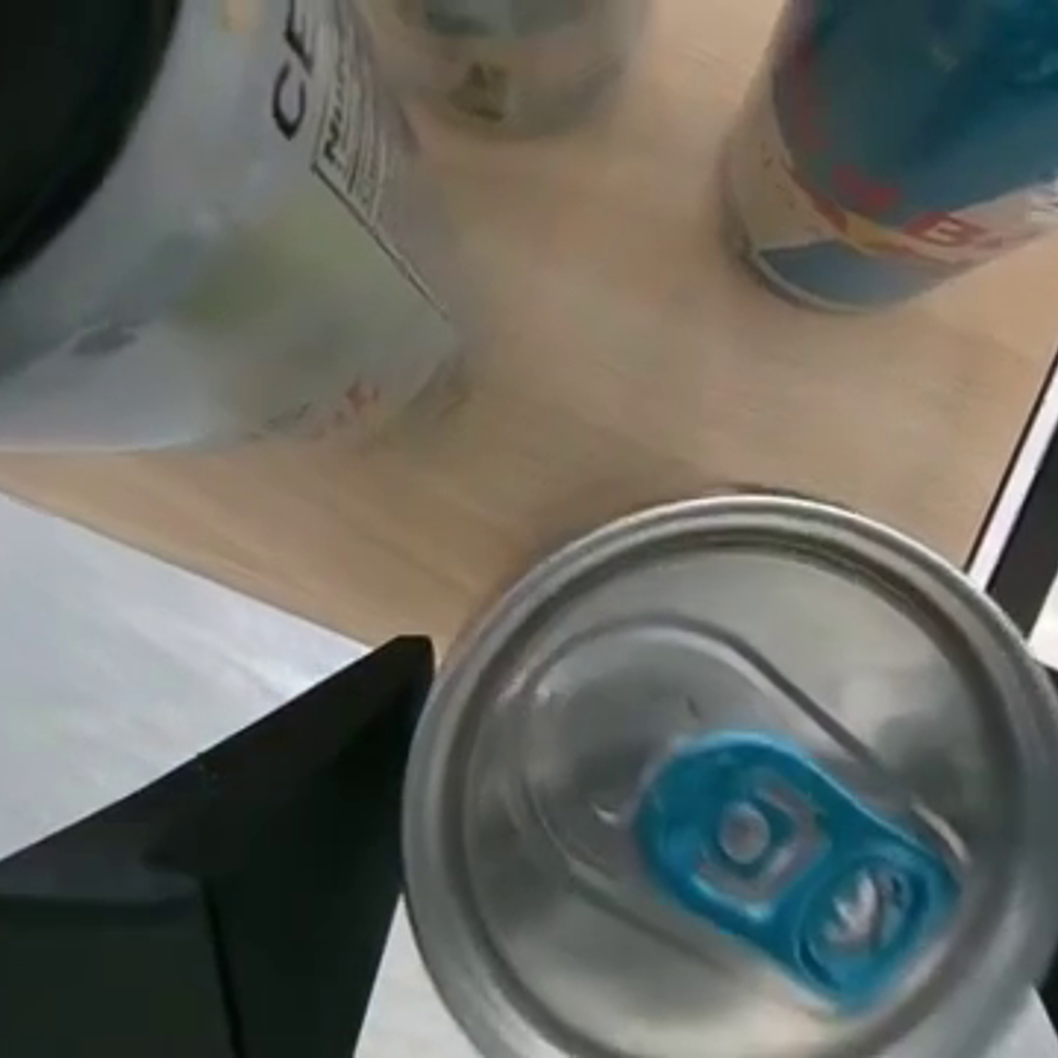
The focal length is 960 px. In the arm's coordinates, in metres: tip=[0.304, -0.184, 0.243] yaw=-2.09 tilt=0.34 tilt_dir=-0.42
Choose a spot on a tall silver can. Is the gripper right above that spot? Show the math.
Tall silver can: at (742, 794)
Going straight down, the gripper lands at: (708, 691)
Offset right in the picture: about 0.001 m
Offset up in the picture: about -0.002 m
Picture right, in the arm's axes = (cos(yaw), sin(yaw)) = (cos(-2.09), sin(-2.09)) = (-0.496, -0.868)
Picture up, in the arm's axes = (-sin(yaw), cos(yaw)) = (0.868, -0.496)
Move = offset right * picture right + offset up * picture up = 0.001 * (-0.496, -0.868) + (-0.002) * (0.868, -0.496) = (-0.002, 0.000) m
Goal = tip + move = (0.304, -0.184) + (-0.002, 0.000) = (0.302, -0.184) m
Length of the move = sqrt((-0.002)^2 + 0.000^2) = 0.002 m
Lined up (within 0.02 m)? 0.002 < 0.02, so yes
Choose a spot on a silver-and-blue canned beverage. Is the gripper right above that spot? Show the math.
Silver-and-blue canned beverage: at (956, 119)
Going straight down, the gripper lands at: (708, 691)
Offset right in the picture: about 0.024 m
Offset up in the picture: about 0.060 m
Picture right, in the arm's axes = (cos(yaw), sin(yaw)) = (cos(-2.09), sin(-2.09)) = (-0.496, -0.868)
Picture up, in the arm's axes = (-sin(yaw), cos(yaw)) = (0.868, -0.496)
Move = offset right * picture right + offset up * picture up = 0.024 * (-0.496, -0.868) + 0.060 * (0.868, -0.496) = (0.040, -0.051) m
Goal = tip + move = (0.304, -0.184) + (0.040, -0.051) = (0.344, -0.235) m
Length of the move = sqrt(0.040^2 + (-0.051)^2) = 0.065 m
Lined up (within 0.02 m)? 0.065 >= 0.02, so no
